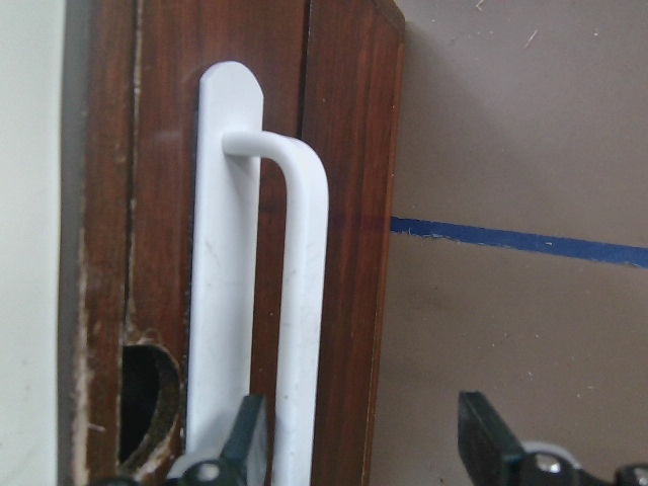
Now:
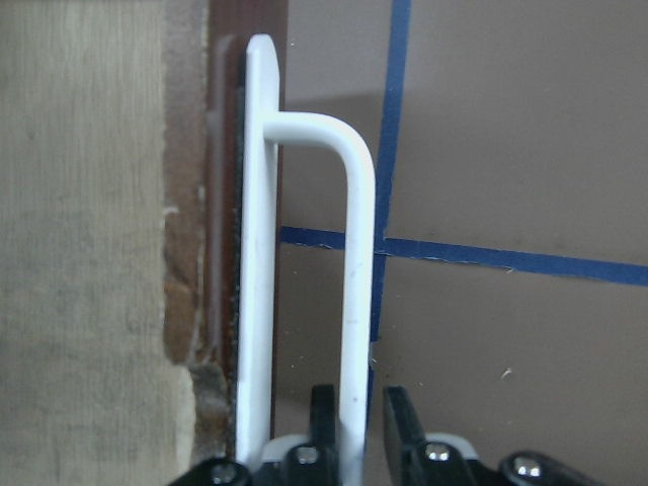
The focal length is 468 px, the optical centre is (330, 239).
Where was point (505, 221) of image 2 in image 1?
out of view
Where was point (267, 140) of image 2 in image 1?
moved
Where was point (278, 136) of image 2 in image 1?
moved
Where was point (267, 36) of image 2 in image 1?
moved
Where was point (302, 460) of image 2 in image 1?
on the gripper
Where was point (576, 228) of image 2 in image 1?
out of view
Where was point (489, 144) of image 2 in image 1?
out of view
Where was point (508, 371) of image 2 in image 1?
out of view
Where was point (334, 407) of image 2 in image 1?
on the gripper
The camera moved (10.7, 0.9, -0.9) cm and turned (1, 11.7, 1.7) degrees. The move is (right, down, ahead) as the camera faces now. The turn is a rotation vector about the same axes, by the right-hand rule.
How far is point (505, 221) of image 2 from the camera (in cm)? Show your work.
Same point in image 1: out of view, so can't triangulate
Estimated depth ≈ 24.1 cm
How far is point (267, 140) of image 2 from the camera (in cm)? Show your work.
Same point in image 1: it moved, so can't triangulate
Estimated depth ≈ 14.2 cm
